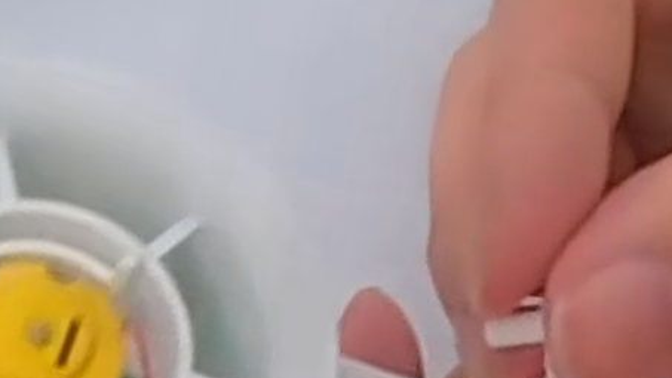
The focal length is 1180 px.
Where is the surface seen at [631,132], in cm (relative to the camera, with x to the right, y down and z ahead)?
(4.4, -0.8, 17.3)

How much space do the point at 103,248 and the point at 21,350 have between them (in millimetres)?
15

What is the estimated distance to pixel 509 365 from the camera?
134 mm

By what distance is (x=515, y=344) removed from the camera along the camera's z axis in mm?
133

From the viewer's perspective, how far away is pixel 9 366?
118 millimetres

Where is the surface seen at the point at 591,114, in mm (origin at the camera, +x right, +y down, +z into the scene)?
(29, -8, 133)

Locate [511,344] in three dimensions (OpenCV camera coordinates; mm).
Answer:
(20, 18, 133)

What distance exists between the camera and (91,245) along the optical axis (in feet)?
0.43

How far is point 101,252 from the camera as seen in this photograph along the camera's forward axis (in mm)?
130

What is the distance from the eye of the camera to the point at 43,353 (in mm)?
120

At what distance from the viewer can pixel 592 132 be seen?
132mm

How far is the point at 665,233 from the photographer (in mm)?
127

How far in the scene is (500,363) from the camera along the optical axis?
0.439 feet
